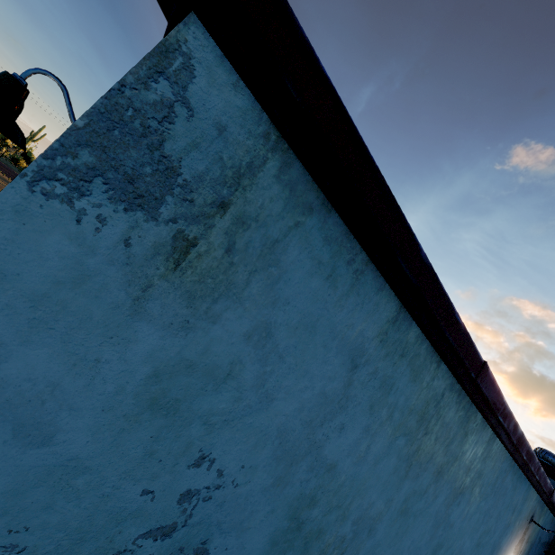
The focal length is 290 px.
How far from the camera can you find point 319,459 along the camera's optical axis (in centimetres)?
173

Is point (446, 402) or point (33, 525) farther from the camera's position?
point (446, 402)

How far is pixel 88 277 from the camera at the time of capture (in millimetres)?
940

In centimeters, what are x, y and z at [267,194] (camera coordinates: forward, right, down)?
(119, -4, -34)

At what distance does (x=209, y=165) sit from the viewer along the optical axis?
3.44 ft

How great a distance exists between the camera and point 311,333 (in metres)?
1.47

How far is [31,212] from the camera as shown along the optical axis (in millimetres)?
836

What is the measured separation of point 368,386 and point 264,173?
1.42 m

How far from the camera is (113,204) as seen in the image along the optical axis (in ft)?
3.05

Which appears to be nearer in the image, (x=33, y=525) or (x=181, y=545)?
(x=33, y=525)

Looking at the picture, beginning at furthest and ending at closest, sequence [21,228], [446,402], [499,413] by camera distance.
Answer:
1. [499,413]
2. [446,402]
3. [21,228]

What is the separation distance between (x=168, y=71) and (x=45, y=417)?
120 cm

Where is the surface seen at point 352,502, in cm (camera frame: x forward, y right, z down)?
(201, 53, 158)

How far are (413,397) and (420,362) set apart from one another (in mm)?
282

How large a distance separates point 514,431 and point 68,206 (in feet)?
14.5

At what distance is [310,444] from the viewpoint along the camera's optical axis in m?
1.66

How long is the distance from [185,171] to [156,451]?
1.12m

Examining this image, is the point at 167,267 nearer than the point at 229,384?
Yes

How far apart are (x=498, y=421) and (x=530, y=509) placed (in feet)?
11.9

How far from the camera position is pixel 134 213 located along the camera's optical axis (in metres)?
0.96

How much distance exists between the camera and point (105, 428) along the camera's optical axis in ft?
3.51

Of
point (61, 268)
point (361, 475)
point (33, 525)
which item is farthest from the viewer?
point (361, 475)

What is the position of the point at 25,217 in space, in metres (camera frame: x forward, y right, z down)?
(0.83, -0.72, -0.17)
